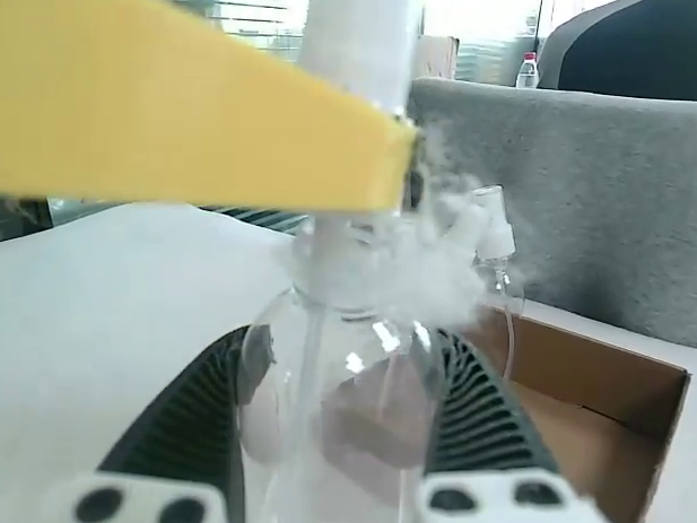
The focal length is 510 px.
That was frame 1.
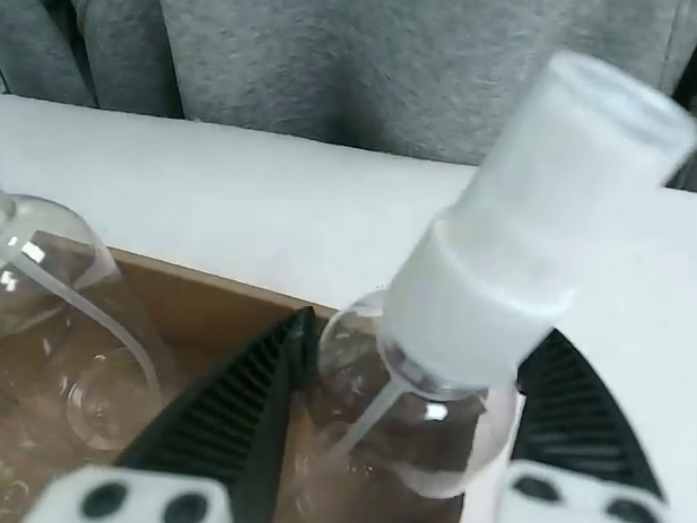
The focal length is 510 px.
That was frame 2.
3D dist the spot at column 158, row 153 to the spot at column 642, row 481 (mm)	293
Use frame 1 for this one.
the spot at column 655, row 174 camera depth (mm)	397
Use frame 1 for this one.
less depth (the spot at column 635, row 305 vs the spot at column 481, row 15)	spot at column 635, row 305
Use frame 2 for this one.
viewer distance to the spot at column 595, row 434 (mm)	88
